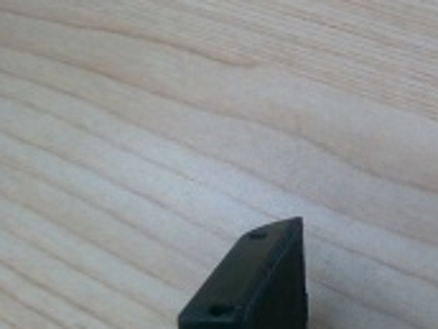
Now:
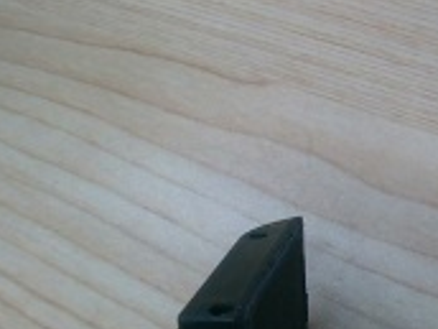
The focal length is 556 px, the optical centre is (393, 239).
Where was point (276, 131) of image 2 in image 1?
[264, 114]
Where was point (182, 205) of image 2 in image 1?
[171, 189]
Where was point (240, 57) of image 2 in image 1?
[228, 38]
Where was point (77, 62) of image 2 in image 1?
[64, 44]
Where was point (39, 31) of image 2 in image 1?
[24, 13]
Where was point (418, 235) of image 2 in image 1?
[406, 218]
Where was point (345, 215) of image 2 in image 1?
[333, 198]
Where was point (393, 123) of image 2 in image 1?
[381, 105]
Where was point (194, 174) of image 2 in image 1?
[183, 158]
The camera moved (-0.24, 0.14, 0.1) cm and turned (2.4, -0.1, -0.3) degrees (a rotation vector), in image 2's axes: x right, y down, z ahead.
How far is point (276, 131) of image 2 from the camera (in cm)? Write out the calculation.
In image 1: (264, 114)
Lens distortion: small
With the camera's turn undone = (264, 114) rotated by (-2.4, 0.1, 0.3) degrees = (267, 138)
Parallax in x = 267 - 276 = -9 px, too small to triangulate
Estimated depth ~ 13.6 cm
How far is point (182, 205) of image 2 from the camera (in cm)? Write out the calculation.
In image 1: (171, 189)
Lens distortion: small
With the camera's turn undone = (171, 189) rotated by (-2.4, 0.1, 0.3) degrees = (173, 211)
Parallax in x = 173 - 182 = -9 px, too small to triangulate
Estimated depth ~ 12.6 cm
